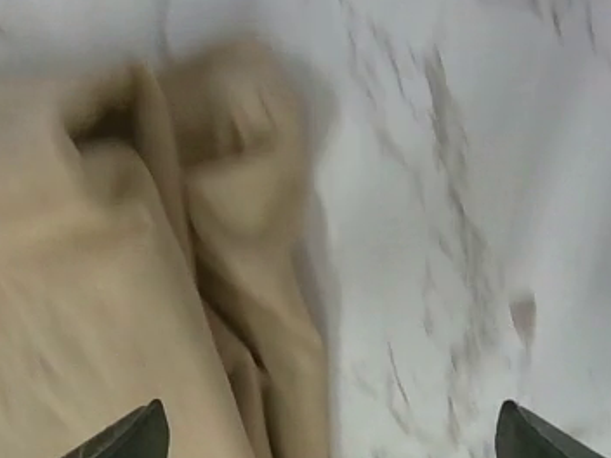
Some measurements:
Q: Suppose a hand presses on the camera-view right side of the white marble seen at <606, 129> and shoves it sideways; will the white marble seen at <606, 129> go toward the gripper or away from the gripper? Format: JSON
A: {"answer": "toward the gripper"}
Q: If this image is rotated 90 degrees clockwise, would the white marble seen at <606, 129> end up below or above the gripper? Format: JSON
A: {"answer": "below"}
